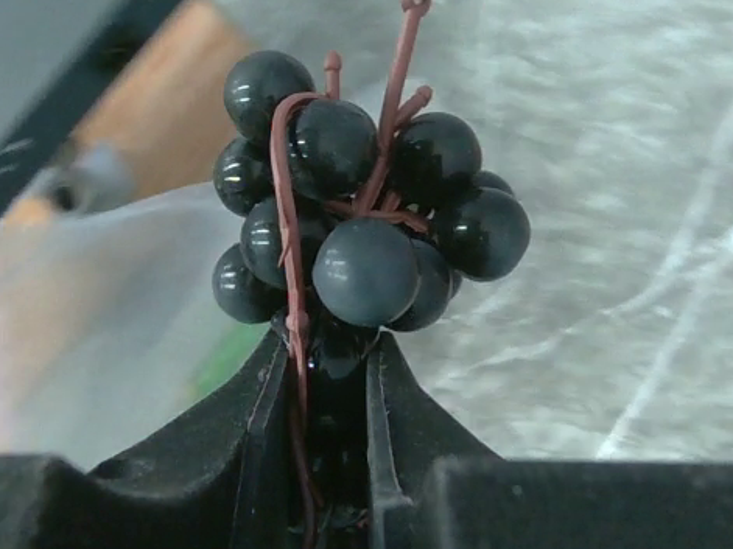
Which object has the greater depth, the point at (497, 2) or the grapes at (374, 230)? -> The point at (497, 2).
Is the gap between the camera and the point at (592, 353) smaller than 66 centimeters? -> Yep.
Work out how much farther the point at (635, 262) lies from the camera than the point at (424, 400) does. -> 28.2 centimeters.
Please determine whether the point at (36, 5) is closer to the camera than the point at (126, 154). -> Yep.
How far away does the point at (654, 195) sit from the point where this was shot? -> 38.8 centimeters.
